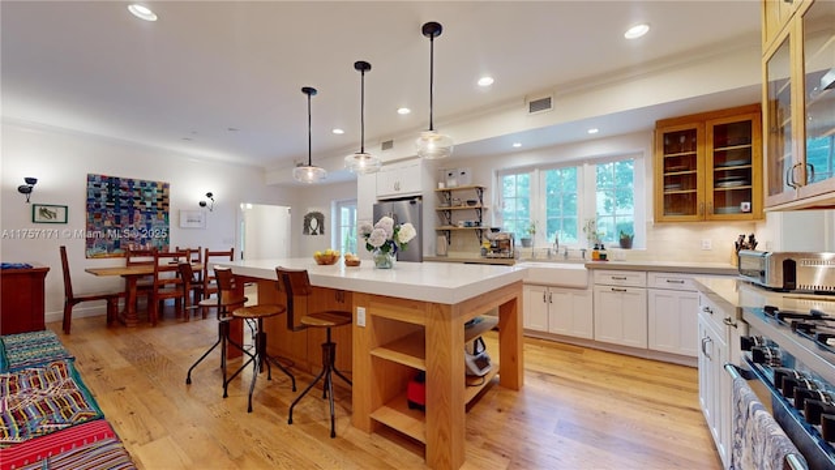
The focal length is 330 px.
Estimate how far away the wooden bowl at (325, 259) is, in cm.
292.2
